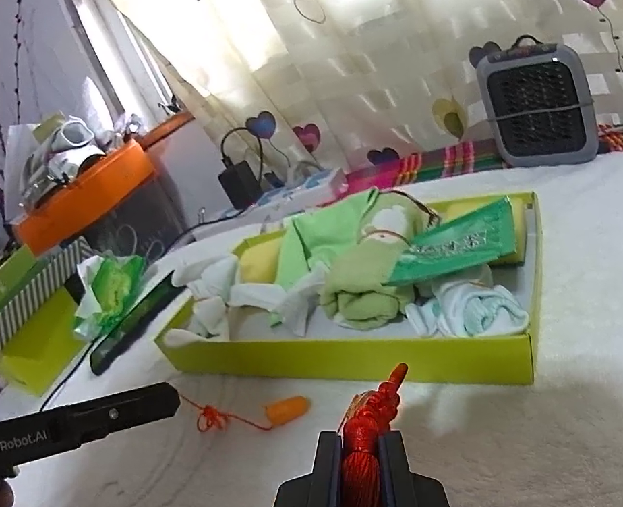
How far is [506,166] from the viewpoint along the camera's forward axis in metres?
0.44

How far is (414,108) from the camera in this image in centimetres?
56.4

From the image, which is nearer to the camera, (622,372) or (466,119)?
(622,372)

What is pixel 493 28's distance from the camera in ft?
1.45

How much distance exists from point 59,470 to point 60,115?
60.9cm

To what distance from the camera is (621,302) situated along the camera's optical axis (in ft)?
0.61

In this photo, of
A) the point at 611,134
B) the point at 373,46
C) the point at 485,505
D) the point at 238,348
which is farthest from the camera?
the point at 373,46

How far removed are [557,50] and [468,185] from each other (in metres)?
0.18

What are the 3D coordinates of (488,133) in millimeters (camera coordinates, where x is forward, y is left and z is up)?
(538, -243, 181)

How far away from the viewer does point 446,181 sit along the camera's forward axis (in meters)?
0.45

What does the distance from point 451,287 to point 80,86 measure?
83.9 centimetres

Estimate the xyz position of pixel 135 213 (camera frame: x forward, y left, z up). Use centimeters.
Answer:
(73.2, 32.9, 8.6)

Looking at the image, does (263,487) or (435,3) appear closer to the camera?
(263,487)

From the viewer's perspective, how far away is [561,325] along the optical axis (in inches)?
7.68

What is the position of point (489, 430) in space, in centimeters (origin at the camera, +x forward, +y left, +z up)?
(16.3, -8.1, -7.8)

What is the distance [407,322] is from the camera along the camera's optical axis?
24.7 cm

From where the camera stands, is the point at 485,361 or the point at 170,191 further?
the point at 170,191

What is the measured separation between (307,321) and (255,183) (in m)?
0.40

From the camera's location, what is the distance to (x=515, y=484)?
13.4 cm

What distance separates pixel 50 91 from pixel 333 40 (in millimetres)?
666

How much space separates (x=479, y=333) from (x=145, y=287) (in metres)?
0.51

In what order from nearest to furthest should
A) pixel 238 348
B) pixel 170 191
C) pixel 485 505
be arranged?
pixel 485 505 < pixel 238 348 < pixel 170 191

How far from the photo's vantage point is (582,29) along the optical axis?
40.4cm
